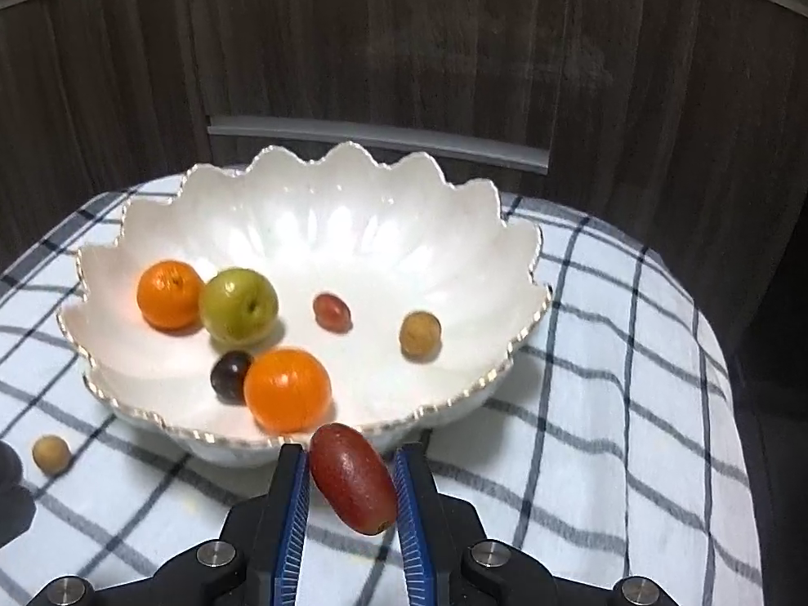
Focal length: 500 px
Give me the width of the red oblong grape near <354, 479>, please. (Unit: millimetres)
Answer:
about 16 millimetres
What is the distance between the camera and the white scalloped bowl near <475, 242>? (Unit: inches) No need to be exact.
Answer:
about 13 inches
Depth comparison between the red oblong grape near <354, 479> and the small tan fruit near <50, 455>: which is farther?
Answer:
the small tan fruit
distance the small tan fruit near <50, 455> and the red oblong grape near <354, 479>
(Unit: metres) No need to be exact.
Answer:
about 0.21 metres
